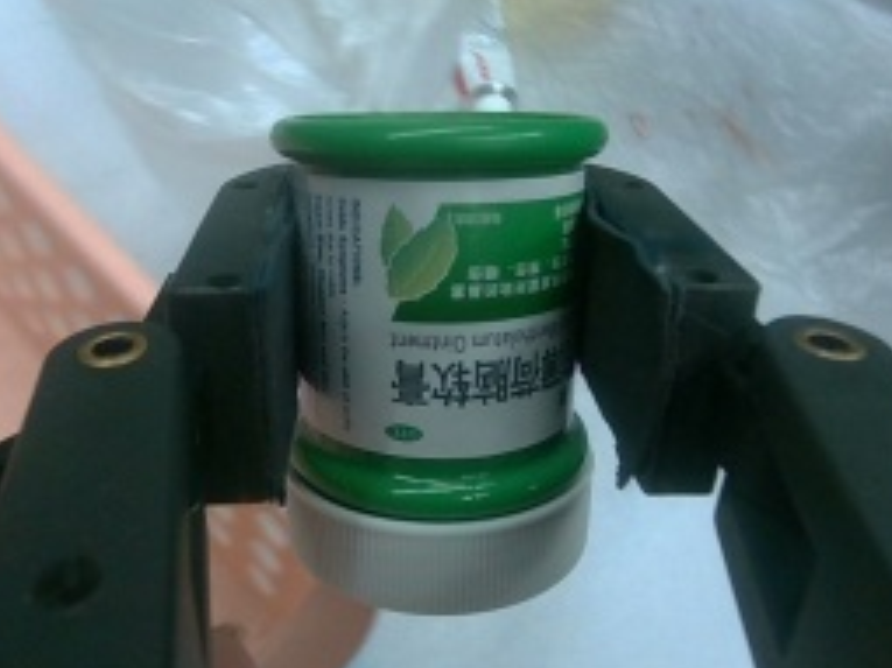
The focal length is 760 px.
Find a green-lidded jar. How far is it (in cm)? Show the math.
Pixel: (439, 442)
Opposite edges: (439, 113), (439, 610)
Size in the image = 610 - 113 = 497 px
Physical size ~ 5.3 cm
Distance from the camera = focal length * physical size / size in the image = 760 * 5.3 / 497 = 8.1 cm
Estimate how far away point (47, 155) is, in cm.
25.4
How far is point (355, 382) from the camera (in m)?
0.08
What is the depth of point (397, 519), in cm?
8.0
